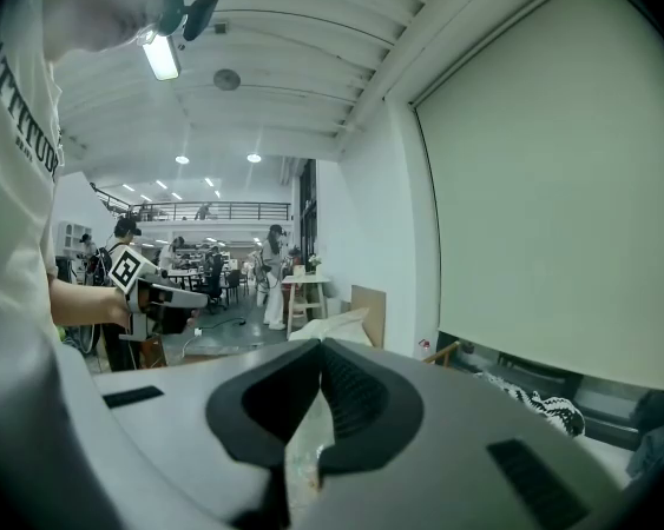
The distance between the camera and the spot at pixel [215, 307] comes out to 3.31 meters.
The distance between the camera and the spot at pixel [341, 299] comes out to 2.39 meters.
The distance between the camera and the spot at pixel [211, 273] comes out to 3.16 meters.
